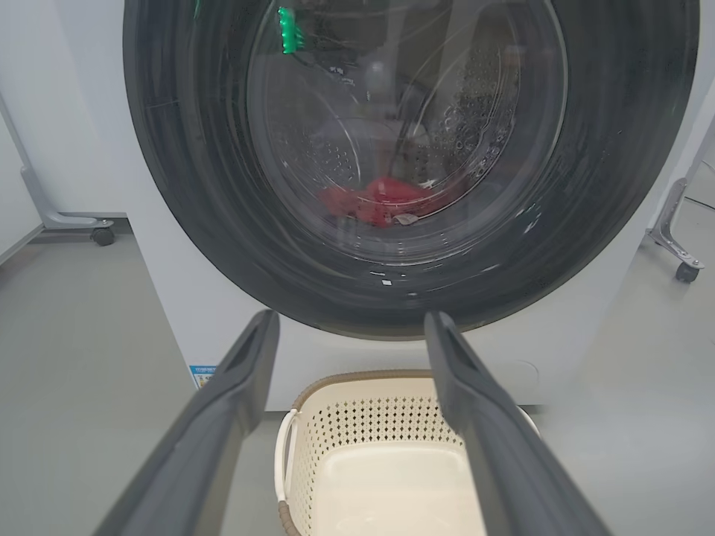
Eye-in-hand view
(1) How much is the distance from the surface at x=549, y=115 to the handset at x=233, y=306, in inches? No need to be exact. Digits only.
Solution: No handset in view.
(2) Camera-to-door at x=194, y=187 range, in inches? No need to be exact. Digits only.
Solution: 14
